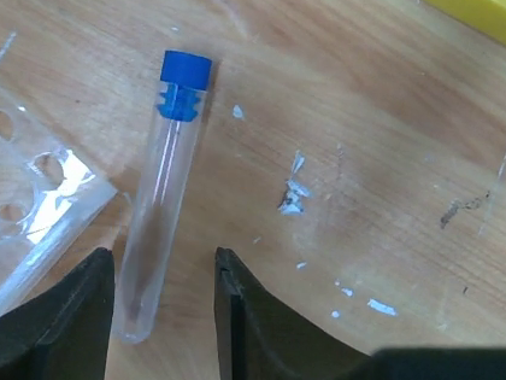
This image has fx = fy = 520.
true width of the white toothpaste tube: Can't see any white toothpaste tube
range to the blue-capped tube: 150mm
